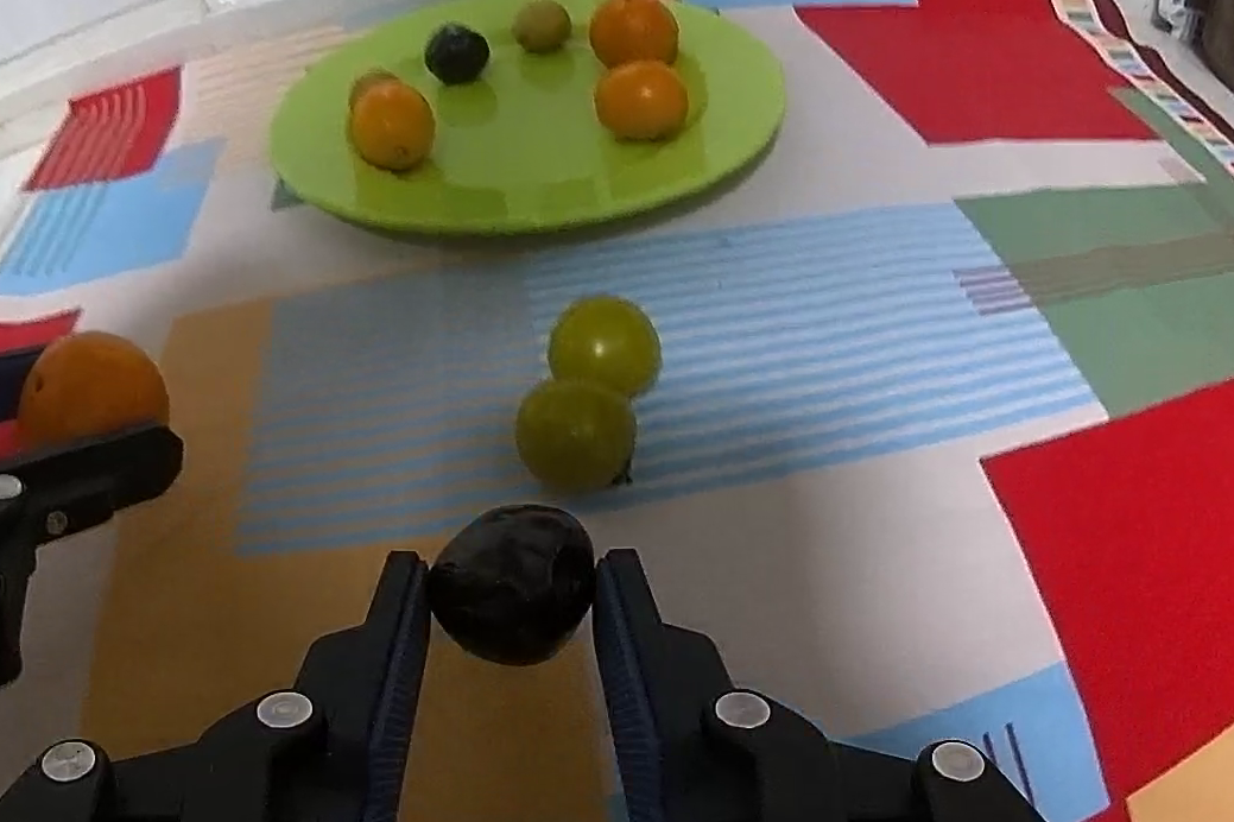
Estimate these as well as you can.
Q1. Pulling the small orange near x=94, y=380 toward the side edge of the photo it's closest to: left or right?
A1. left

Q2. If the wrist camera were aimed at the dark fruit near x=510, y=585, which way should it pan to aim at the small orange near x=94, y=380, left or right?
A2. left

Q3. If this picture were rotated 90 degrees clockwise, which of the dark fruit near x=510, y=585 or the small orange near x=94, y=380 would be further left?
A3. the dark fruit

